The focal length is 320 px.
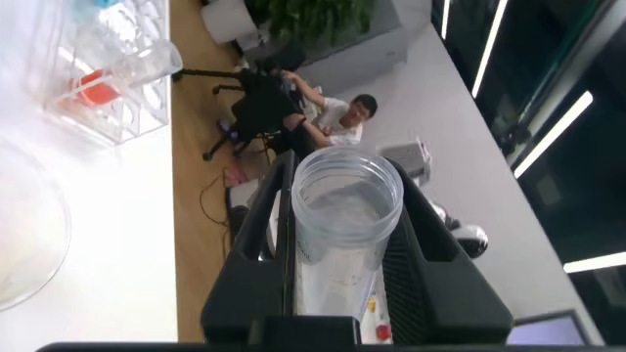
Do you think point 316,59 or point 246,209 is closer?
point 246,209

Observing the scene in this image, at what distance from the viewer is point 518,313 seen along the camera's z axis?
2511 millimetres

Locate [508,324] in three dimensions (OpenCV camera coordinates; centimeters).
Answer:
(4.6, 3.4, 7.4)

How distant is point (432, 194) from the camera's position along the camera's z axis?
9.995 ft

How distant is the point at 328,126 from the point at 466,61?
4.508 m

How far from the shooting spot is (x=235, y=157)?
2491 millimetres

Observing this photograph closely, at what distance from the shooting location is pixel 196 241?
165.7 centimetres

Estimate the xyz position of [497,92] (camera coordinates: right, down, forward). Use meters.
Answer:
(3.070, -1.431, 5.179)

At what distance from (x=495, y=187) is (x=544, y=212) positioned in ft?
10.061

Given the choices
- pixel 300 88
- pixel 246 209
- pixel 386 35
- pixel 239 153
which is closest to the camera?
pixel 246 209

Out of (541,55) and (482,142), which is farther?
(541,55)

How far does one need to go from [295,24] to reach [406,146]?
1600mm

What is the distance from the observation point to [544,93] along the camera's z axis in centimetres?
376.3

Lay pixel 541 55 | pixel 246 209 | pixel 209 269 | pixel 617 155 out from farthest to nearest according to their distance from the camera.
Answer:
pixel 541 55 > pixel 617 155 > pixel 246 209 > pixel 209 269

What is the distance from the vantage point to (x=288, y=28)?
2.784 meters

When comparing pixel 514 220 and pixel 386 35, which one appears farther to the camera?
pixel 386 35

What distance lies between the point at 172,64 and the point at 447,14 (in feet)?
22.019

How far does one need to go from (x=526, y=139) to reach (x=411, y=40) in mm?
2469

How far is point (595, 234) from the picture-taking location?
4289 mm

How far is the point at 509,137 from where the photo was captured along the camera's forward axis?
4.651 meters

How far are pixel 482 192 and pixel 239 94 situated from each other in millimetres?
2492

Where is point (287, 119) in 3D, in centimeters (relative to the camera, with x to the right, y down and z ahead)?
(-15.6, -39.9, 212.5)

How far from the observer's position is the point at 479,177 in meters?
2.971
